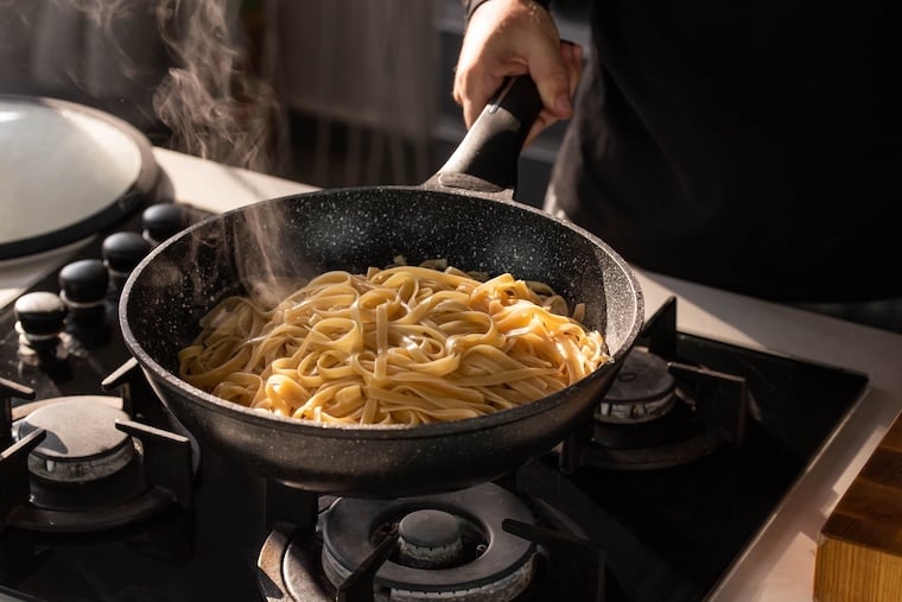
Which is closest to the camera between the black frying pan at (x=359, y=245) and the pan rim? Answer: Pretty sure it's the pan rim.
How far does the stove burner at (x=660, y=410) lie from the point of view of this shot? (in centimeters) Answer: Looks like 109.2 cm.
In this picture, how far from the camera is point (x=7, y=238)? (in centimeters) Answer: Looks like 125.9 cm.
